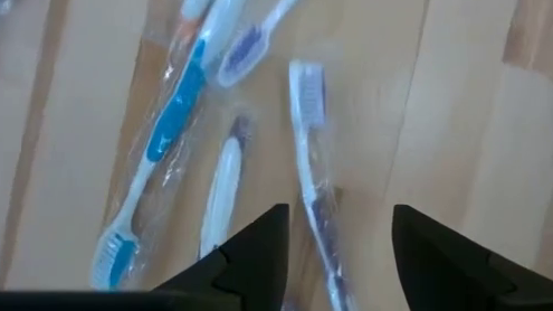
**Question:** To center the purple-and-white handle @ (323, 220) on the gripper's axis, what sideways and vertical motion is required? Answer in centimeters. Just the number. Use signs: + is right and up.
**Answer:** -0.3, -3.5

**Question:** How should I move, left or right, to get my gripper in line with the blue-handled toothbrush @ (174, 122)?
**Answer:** left

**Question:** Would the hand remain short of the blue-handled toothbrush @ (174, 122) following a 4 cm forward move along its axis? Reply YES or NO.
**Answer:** YES

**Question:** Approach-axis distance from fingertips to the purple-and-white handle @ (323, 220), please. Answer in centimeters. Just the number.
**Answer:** 5.9

